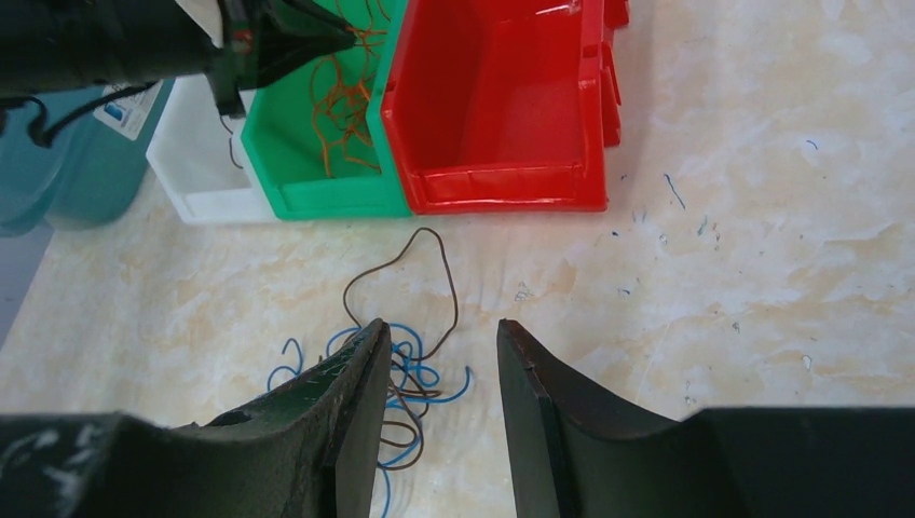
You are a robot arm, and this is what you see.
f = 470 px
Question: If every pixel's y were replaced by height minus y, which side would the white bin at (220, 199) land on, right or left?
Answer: left

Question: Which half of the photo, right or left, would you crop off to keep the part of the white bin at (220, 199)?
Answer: right

